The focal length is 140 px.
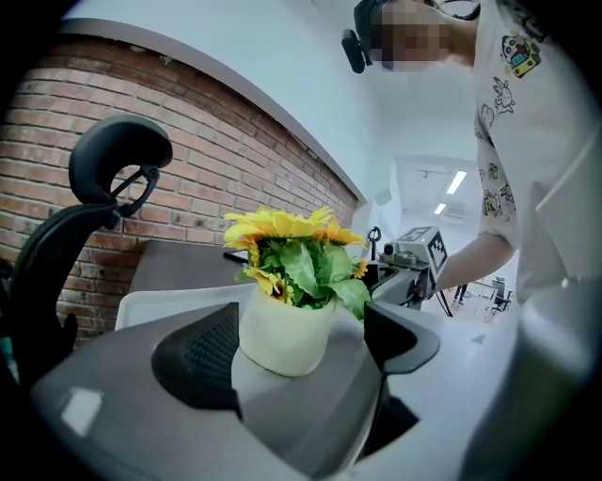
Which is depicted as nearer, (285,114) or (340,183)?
(285,114)

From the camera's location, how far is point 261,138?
580mm

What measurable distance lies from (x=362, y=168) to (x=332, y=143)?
572 mm

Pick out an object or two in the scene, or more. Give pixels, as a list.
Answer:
- pot (282,338)

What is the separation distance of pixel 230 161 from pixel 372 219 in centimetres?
157.0

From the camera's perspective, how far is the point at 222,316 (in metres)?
0.060

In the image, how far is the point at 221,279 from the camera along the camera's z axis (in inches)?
11.84

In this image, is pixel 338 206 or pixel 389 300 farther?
pixel 338 206

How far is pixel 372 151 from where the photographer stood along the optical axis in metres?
1.323

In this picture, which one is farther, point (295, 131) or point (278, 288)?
point (295, 131)

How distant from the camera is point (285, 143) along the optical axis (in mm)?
682

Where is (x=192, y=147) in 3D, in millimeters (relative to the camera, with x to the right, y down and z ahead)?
(-403, -335, 383)

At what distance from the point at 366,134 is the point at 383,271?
1.504m

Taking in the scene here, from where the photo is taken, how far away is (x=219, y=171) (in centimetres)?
48.9

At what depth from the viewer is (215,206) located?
1.687 ft

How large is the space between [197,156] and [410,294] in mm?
697

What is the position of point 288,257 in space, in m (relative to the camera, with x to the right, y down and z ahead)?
(-0.010, 0.014, 0.100)

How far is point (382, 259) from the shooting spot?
0.773 ft
